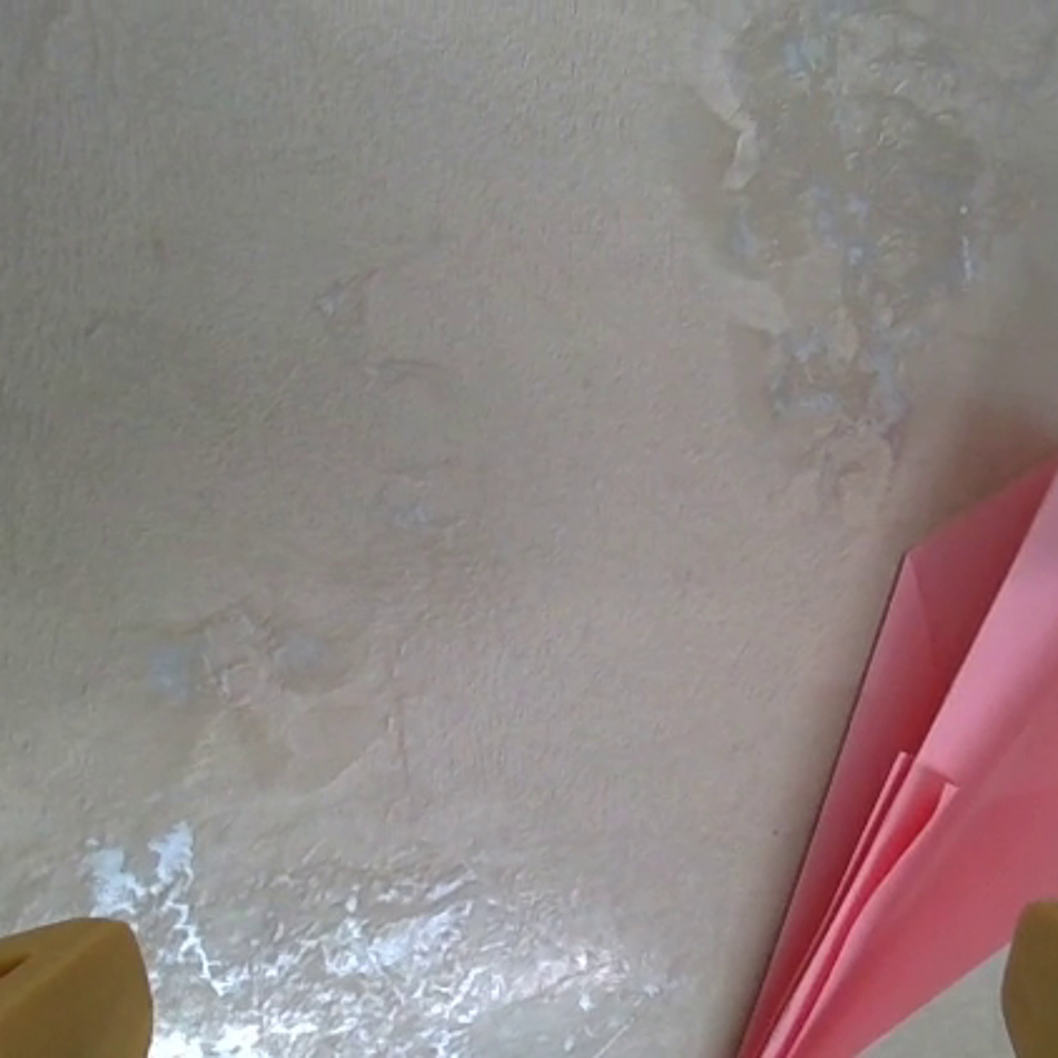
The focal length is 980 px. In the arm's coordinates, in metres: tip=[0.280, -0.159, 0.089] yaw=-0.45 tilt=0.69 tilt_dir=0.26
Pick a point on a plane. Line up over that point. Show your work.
Plane: pixel (1046, 753)
Where the gripper would land: (320, 797)
Error right in the picture ≈ 0.194 m
Error up in the picture ≈ -0.011 m (as if seen from straight overhead; perspective puts the point's pixel above the landing spot)
Picture right, in the arm's axes = (cos(yaw), sin(yaw)) = (cos(-0.45), sin(-0.45)) = (0.900, -0.435)
Picture up, in the arm's axes = (-sin(yaw), cos(yaw)) = (0.435, 0.900)
Move = error right * picture right + error up * picture up = 0.194 * (0.900, -0.435) + (-0.011) * (0.435, 0.900) = (0.170, -0.094) m
New position = tip + move = (0.280, -0.159) + (0.170, -0.094) = (0.450, -0.253) m
Distance to move = sqrt(0.170^2 + (-0.094)^2) = 0.194 m
Already lined up (within 0.02 m)? 0.194 >= 0.02, so no
